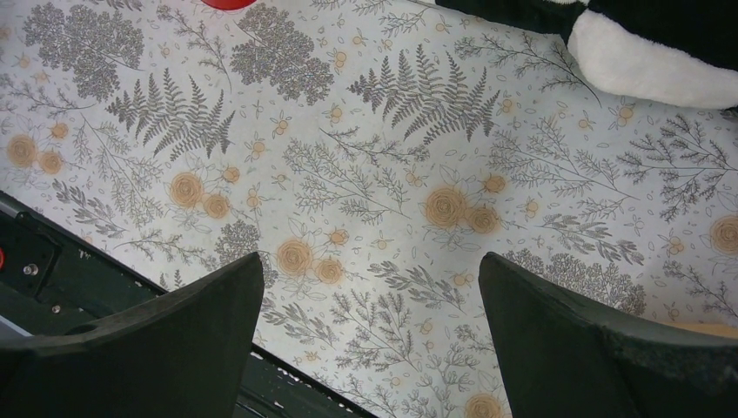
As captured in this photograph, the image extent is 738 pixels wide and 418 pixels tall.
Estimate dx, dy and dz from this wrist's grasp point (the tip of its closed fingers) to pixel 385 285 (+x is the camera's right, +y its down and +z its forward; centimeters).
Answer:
(1.5, 5.9, 25.6)

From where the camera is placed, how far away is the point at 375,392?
0.41 meters

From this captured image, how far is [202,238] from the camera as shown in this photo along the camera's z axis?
42.7cm

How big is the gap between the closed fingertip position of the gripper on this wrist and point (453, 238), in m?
0.26

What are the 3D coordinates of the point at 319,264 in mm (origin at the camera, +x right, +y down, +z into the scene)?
(-58, 56, 413)

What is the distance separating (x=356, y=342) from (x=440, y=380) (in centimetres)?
9.9

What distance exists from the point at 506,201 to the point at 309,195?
0.21 meters

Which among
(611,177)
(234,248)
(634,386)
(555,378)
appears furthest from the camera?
(234,248)

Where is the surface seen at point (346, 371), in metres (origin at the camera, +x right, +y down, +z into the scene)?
(-0.028, 0.173, 0.412)

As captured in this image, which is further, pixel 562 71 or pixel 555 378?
pixel 562 71

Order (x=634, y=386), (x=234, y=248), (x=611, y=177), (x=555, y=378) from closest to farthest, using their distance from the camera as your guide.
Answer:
(x=634, y=386)
(x=555, y=378)
(x=611, y=177)
(x=234, y=248)

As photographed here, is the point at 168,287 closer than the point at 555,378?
No

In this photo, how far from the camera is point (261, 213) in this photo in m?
0.42

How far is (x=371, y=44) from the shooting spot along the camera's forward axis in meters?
0.40

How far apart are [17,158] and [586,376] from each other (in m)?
0.61

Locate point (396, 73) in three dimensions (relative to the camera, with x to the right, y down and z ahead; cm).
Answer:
(2.5, -14.9, 40.0)

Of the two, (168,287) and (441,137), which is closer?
(441,137)

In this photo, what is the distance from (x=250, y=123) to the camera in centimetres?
41.8

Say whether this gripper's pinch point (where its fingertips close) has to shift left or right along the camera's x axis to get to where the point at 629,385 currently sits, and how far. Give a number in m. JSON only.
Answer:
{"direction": "right", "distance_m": 0.044}

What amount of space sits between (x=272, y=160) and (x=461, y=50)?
233mm

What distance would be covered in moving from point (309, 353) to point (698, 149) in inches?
17.83

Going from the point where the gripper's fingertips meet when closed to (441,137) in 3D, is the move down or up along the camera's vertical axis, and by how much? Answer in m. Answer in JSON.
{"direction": "up", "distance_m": 0.098}

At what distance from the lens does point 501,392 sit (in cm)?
39.5

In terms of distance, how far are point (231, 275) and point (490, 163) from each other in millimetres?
329

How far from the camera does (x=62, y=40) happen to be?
0.44 meters

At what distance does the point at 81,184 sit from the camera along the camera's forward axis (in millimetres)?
441

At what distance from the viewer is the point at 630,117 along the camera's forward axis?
1.232ft
